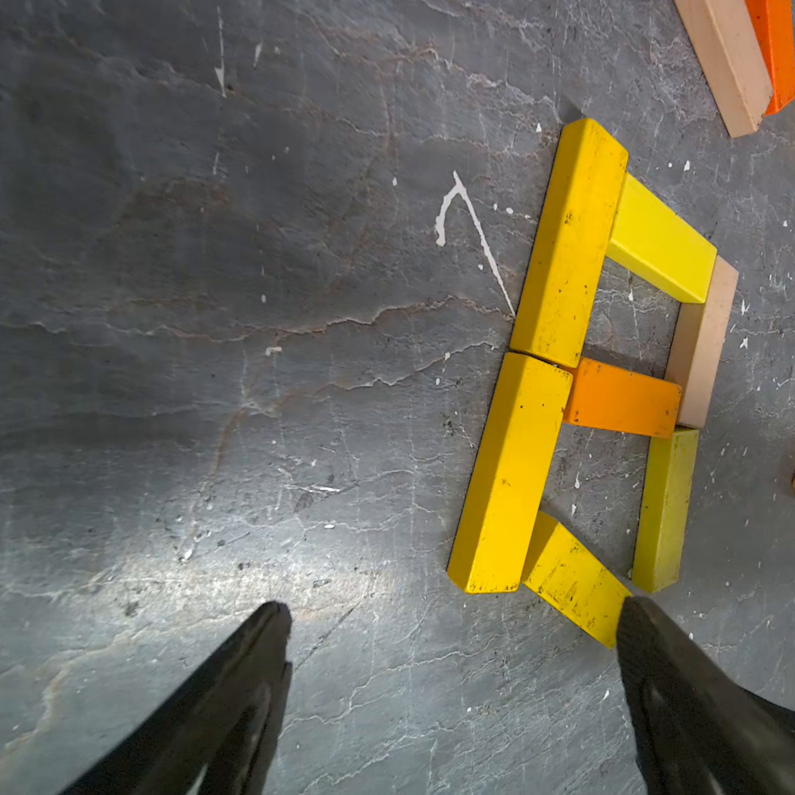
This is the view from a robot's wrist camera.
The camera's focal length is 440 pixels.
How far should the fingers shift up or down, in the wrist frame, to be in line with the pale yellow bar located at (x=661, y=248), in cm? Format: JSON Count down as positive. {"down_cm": -4.5}
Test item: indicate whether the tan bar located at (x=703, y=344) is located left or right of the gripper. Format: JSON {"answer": "right"}
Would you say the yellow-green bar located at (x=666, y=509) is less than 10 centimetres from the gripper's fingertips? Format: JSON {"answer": false}
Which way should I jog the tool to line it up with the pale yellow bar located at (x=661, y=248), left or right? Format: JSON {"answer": "right"}
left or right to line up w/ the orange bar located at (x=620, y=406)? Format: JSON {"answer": "right"}
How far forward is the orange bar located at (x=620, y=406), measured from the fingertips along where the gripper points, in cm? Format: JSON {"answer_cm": 12.3}
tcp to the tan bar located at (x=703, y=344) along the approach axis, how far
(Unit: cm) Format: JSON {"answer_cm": 16.7}
